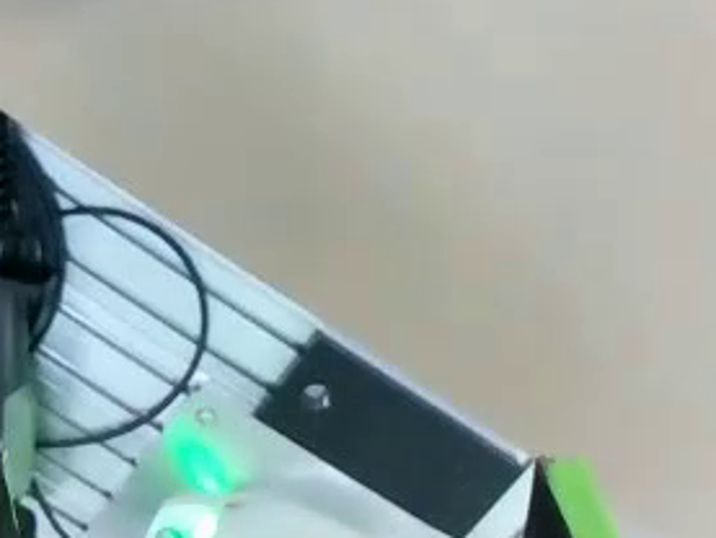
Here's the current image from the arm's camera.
Estimate depth: point (469, 215). I need it in centimetres. Just the number.
Answer:
35.6
I want to know how far point (564, 112) is from the camera. I need it in centimetres. Just the number.
Answer:
34.6
Point (179, 373) closer than 36 cm to the lens? Reply YES or NO.
Answer:
NO.
Find the distance between point (463, 215) and the camera. I need it in centimetres. Just the number.
Answer:
35.6
Estimate the distance between the camera and point (9, 435). I need it in centimetres. Just the number.
Answer:
48.8
Compute the depth of point (314, 513) in camera coordinates. I need it in centimetres. Just the number.
Answer:
52.9
Quick one: depth of point (259, 324), in centimetres? Just the number.
Answer:
51.9
